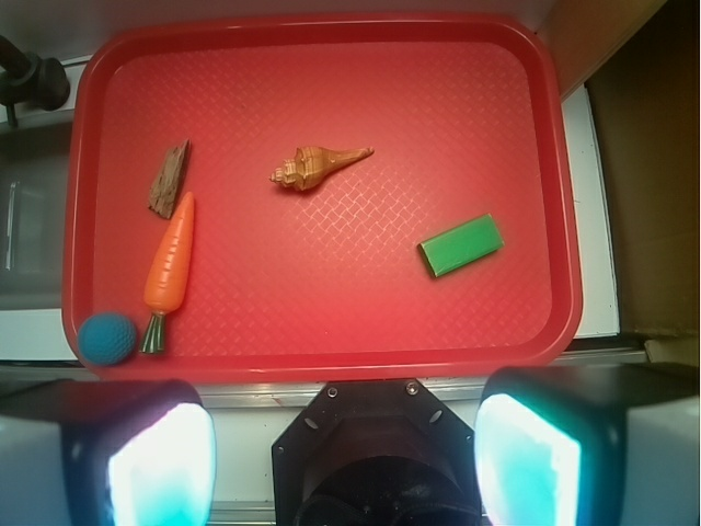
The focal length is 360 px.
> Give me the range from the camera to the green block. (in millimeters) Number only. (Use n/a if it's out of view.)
306
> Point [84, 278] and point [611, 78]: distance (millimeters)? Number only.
509
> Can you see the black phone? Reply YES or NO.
NO
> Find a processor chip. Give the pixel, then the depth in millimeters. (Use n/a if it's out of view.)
n/a
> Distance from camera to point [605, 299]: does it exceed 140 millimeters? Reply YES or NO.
YES
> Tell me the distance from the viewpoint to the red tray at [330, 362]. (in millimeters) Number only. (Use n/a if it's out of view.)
297
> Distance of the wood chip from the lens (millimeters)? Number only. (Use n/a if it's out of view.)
316
